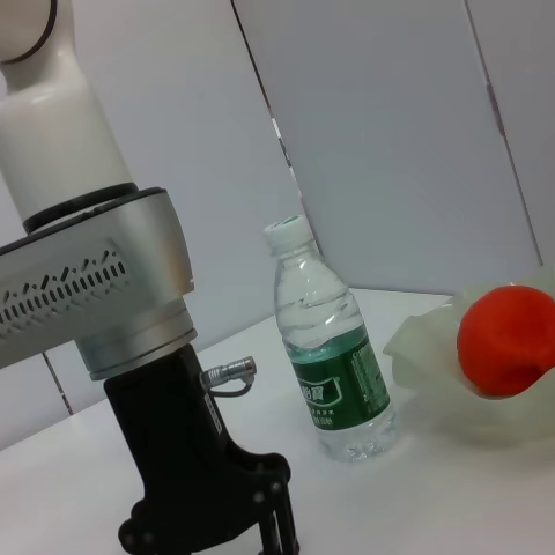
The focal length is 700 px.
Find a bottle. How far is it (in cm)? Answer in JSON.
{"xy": [318, 312], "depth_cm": 47.9}
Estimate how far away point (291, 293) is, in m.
0.484
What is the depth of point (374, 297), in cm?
88.4
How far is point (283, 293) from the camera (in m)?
0.487
